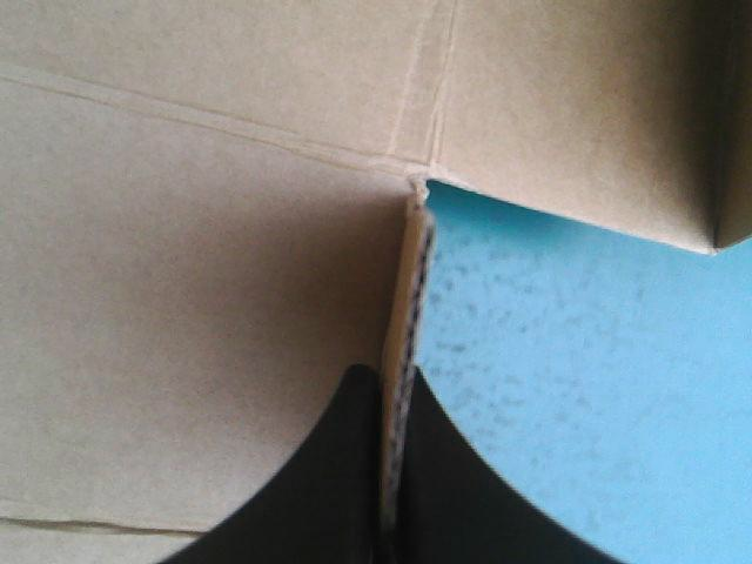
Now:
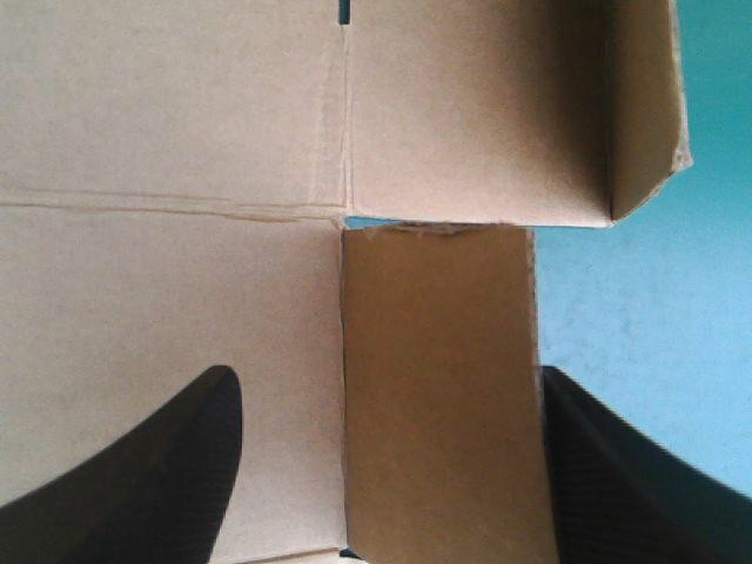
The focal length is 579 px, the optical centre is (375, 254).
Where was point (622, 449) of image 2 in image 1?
on the gripper
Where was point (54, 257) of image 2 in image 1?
[91, 161]
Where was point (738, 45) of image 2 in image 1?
out of view
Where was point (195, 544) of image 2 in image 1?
on the gripper
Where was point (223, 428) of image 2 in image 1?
on the gripper
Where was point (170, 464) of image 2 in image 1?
on the gripper
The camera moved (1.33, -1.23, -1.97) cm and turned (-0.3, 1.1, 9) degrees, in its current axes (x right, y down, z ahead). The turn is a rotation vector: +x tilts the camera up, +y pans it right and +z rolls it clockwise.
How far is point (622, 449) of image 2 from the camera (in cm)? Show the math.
In image 1: it moves with the camera, so can't triangulate
Depth ≈ 8.6 cm
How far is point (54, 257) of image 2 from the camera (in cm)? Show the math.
In image 1: (91, 161)
Lens distortion: small
Corrected for the turn = (91, 161) rotated by (0.3, -1.1, -9) degrees = (65, 204)
Shift in y = 204 - 257 = -53 px
Pixels from centre = 204 - 254 = -50 px
Depth = (focal length * move down - pixels from centre * move ahead) / shift = (579 * (-1.23) - (-50) * (-1.97)) / (-53) = (-712.17 - 98.5) / (-53) = -810.67 / (-53) = 15.3 cm
